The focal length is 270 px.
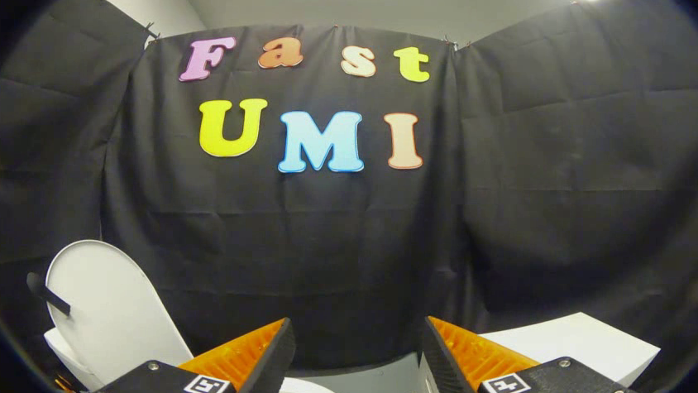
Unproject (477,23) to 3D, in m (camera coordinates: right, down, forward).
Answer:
(1.127, -1.844, 1.777)

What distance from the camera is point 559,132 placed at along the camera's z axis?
69.5 cm

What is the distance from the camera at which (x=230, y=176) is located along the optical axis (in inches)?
42.23

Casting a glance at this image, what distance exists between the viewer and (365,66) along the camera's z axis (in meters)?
1.261

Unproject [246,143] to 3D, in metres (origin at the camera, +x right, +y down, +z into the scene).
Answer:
(-0.452, -0.268, 1.111)

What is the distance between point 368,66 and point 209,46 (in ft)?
3.021

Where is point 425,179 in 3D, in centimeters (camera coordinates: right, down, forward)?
(34.7, -9.3, 119.8)

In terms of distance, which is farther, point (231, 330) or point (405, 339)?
point (405, 339)

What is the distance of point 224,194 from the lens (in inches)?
41.61

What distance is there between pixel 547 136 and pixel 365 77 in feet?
2.976

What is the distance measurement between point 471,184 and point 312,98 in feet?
2.755

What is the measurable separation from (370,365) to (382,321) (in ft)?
0.934

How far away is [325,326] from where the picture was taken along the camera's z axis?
3.460 feet

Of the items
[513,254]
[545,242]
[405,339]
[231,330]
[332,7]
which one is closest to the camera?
[545,242]

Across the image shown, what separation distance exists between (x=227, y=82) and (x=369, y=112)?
73.8cm

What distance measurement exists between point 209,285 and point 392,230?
0.845 meters

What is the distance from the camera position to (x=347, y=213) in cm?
112.0

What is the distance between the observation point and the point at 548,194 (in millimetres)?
716

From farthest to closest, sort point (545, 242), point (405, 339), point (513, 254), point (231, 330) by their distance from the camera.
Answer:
1. point (405, 339)
2. point (231, 330)
3. point (513, 254)
4. point (545, 242)

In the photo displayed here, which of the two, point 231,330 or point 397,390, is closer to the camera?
point 397,390

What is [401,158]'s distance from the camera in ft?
3.898

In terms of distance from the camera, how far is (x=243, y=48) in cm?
120.3

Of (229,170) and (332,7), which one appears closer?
(229,170)
